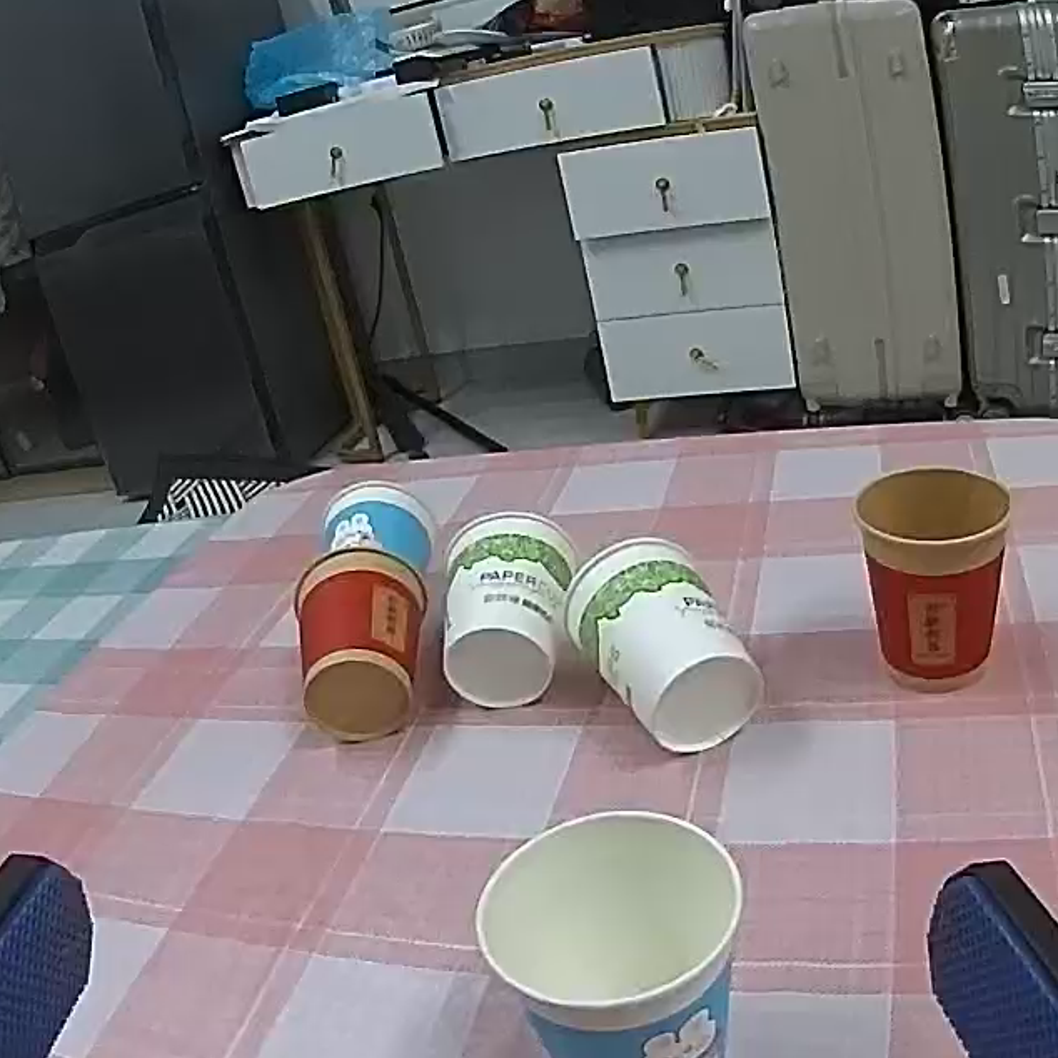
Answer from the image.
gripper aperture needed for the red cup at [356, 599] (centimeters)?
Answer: 6.0
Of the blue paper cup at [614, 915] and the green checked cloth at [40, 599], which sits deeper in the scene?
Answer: green checked cloth
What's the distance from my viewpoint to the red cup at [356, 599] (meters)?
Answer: 0.524
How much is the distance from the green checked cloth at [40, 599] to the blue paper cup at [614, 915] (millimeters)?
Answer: 887
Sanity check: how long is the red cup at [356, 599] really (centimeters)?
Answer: 10.1
